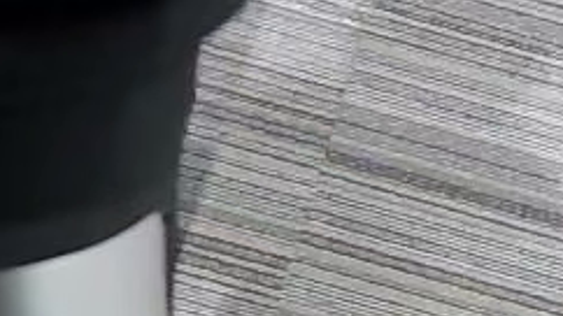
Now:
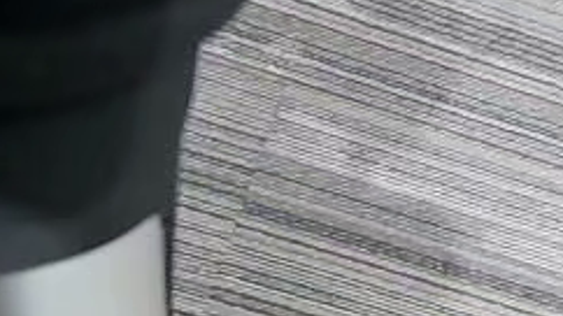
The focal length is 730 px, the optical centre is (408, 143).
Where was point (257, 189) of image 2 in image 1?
[337, 138]
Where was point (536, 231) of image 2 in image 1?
out of view
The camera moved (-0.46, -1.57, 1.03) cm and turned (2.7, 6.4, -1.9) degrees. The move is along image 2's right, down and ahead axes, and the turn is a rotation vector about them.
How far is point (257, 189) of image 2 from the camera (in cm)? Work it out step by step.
Same point in image 1: (337, 138)
Lens distortion: small
With the camera's turn undone = (337, 138) rotated by (-2.7, -6.4, 1.9) degrees = (253, 169)
Disparity in y = 169 - 189 = -20 px
Pixels from centre = 169 - 143 = 26 px
Depth = (focal length * move down - pixels from centre * move ahead) / disparity = (730 * (-1.57) - 26 * 1.03) / (-20) = (-1146.1 - 26.78) / (-20) = -1172.88 / (-20) = 58.6 cm
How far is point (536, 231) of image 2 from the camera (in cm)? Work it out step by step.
Same point in image 1: out of view, so can't triangulate
Depth ~ 61.0 cm
